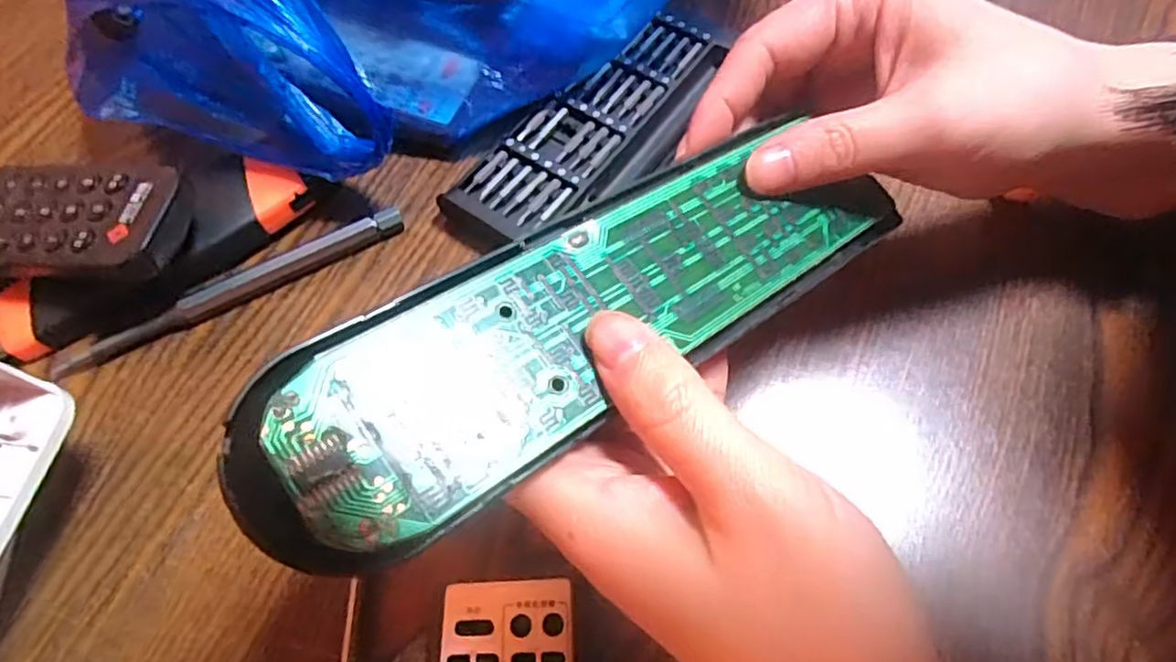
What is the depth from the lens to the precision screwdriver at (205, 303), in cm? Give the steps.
Edges: (50, 372), (401, 212)
True span across the line of sight ≈ 15.2 cm
Span in the image = sqrt((401 - 50)^2 + (372 - 212)^2) = 386 px
Focal length ≈ 660 px
Depth = focal length * true span / span in the image = 660 * 15.2 / 386 = 26.0 cm
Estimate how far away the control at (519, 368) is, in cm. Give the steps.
Edges: (229, 513), (880, 185)
True span across the line of sight ≈ 17.6 cm
Span in the image = sqrt((880 - 229)^2 + (513 - 185)^2) = 729 px
Depth = focal length * true span / span in the image = 660 * 17.6 / 729 = 15.9 cm
